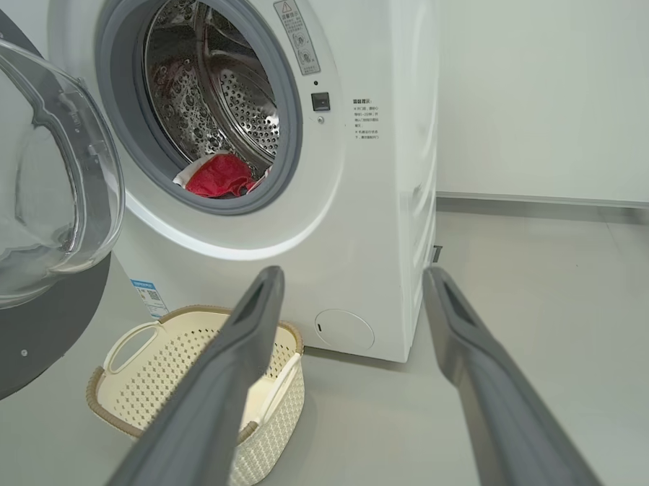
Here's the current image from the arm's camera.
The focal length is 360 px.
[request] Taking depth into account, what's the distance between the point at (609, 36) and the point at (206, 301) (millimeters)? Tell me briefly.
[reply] I'd say 1019 mm.
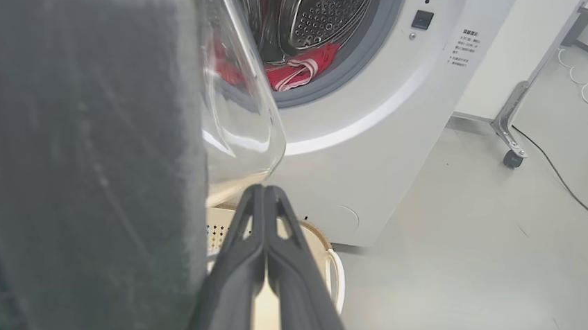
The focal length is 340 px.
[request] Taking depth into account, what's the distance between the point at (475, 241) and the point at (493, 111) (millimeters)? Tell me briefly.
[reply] I'd say 585 mm.
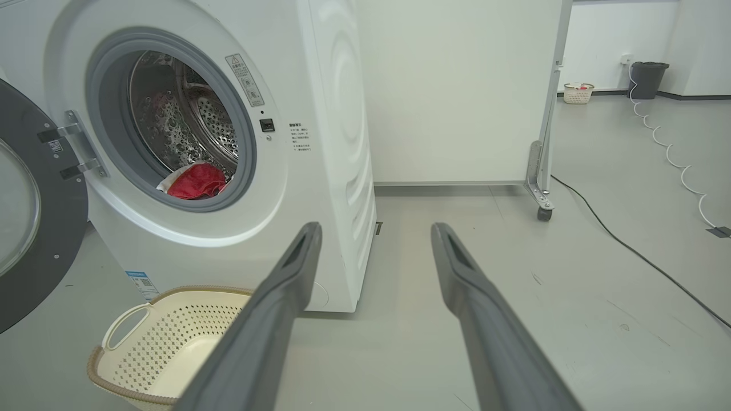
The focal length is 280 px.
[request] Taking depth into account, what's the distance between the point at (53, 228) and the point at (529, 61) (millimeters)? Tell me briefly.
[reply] I'd say 1235 mm.
